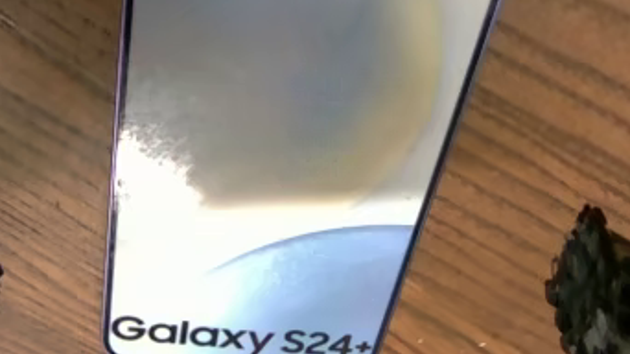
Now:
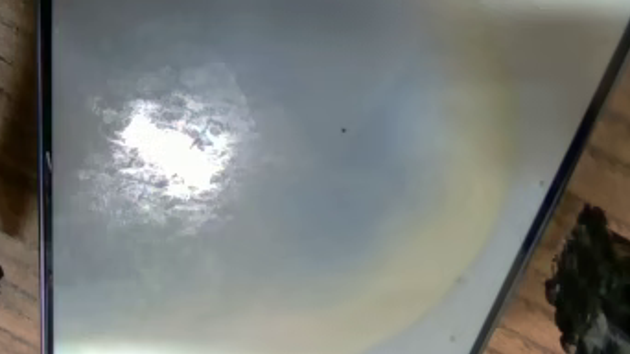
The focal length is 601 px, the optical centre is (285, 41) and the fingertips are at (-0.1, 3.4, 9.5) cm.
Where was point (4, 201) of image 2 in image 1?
[82, 109]
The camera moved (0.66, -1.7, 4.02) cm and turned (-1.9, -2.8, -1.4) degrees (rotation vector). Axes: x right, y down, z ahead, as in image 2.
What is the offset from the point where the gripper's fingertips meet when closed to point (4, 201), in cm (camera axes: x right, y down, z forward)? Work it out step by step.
Same point in image 1: (82, 109)
Lens distortion: small
Corrected for the turn = (82, 109) rotated by (1.9, 2.8, 1.4) degrees = (113, 83)
Shift in y = 83 − 201 = -118 px
Pixels from centre = 83 − 41 = 42 px
Depth = (focal length × move down − pixels from centre × move ahead) / shift = (601 × (-1.7) − 42 × 4.02) / (-118) = (-1021.7 − 168.84) / (-118) = -1190.54 / (-118) = 10.1 cm
Right of the camera = (x − centre x) × depth / focal length = (4 − 285) × 10.1 / 601 = -4.7 cm
Down from the camera = (y − centre y) × depth / focal length = (201 − 41) × 10.1 / 601 = 2.7 cm
From the fingertips = (right, down, depth) − fingertips = (-4.7, 2.7, 10.1) − (-0.1, 3.4, 9.5) = (-4.6, -0.7, 0.6) cm
Between the fingers? maybe
